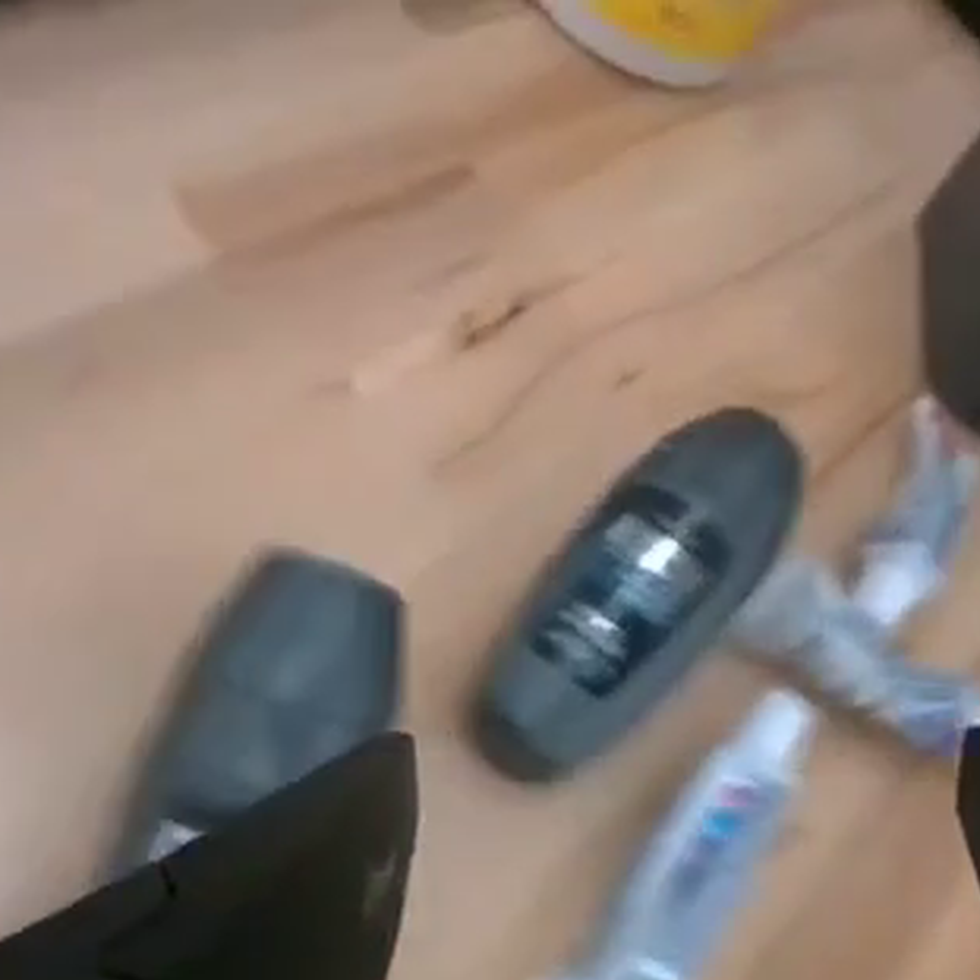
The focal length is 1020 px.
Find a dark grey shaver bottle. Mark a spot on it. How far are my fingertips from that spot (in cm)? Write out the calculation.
Where the fingertips would meet: pixel (703, 755), depth ≈ 11.0 cm
Dark grey shaver bottle: pixel (634, 600), depth ≈ 23.5 cm
Forward = object depth - fingertip depth = 23.5 - 11.0 = 12.5 cm
Right of the fingertips ≈ -0.4 cm
Down from the fingertips ≈ -1.4 cm
Distance = √(forward² + right² + down²) = √(12.5² + (-0.4)² + (-1.4)²) = 12.6 cm
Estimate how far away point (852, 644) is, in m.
0.281
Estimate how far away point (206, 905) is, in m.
0.066
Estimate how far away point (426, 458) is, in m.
0.271
